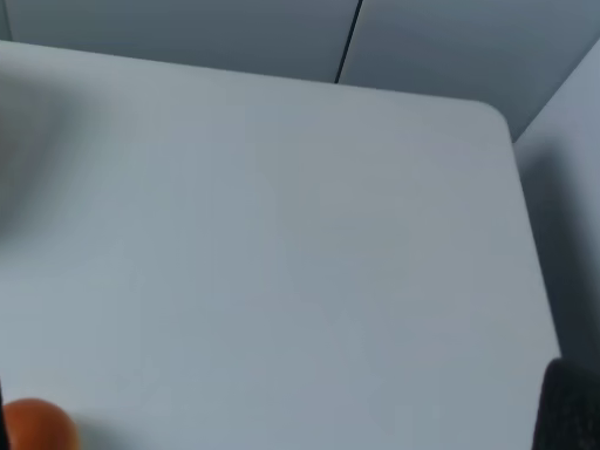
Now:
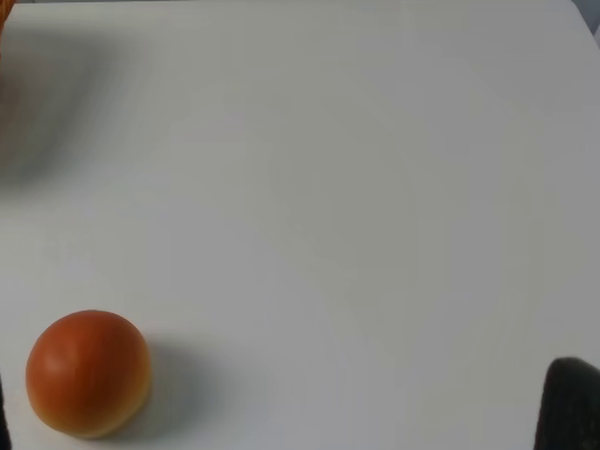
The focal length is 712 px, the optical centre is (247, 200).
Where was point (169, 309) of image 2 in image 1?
[101, 389]
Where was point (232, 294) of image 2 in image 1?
[157, 380]
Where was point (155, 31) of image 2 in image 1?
[118, 90]
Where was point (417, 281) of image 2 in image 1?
[316, 383]
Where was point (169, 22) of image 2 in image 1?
[132, 82]
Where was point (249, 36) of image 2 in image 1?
[204, 108]
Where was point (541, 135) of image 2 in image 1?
[444, 249]
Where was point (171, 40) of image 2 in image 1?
[132, 102]
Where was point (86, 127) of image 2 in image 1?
[44, 189]
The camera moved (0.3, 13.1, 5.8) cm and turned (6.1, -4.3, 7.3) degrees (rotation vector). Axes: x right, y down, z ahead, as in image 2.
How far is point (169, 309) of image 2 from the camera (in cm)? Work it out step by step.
Match in image 1: (101, 389)
Lens distortion: small
With the camera's turn undone = (101, 389) rotated by (-6.1, 4.3, -7.3) degrees = (182, 484)
Disparity in y = 484 - 309 = 175 px
Pixels from centre = 484 - 200 = 284 px
Depth = (focal length × move down - pixels from centre × move ahead) / disparity = (712 × 13.1 - 284 × 5.8) / 175 = (9327.2 - 1647.2) / 175 = 7680 / 175 = 43.9 cm
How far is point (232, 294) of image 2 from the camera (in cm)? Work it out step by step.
Match in image 1: (157, 380)
Lens distortion: small
With the camera's turn undone = (157, 380) rotated by (-6.1, 4.3, -7.3) degrees = (238, 469)
Disparity in y = 469 - 294 = 175 px
Pixels from centre = 469 - 200 = 269 px
Depth = (focal length × move down - pixels from centre × move ahead) / disparity = (712 × 13.1 - 269 × 5.8) / 175 = (9327.2 - 1560.2) / 175 = 7767 / 175 = 44.4 cm
